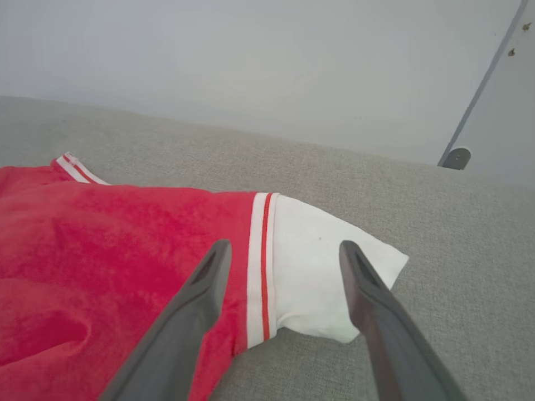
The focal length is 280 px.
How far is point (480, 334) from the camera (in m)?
0.195
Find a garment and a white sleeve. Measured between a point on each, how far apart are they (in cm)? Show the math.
Garment: at (65, 252), depth: about 17.8 cm
White sleeve: at (310, 231), depth: about 19.1 cm
Offset across the image: about 16.2 cm
Depth offset = 19.1 - 17.8 = 1.3 cm
Straight-line distance = sqrt(offset across the image^2 + depth offset^2) = sqrt(16.2^2 + 1.3^2) = 16.3 cm
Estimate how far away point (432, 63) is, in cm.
41.6
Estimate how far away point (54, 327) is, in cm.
15.3
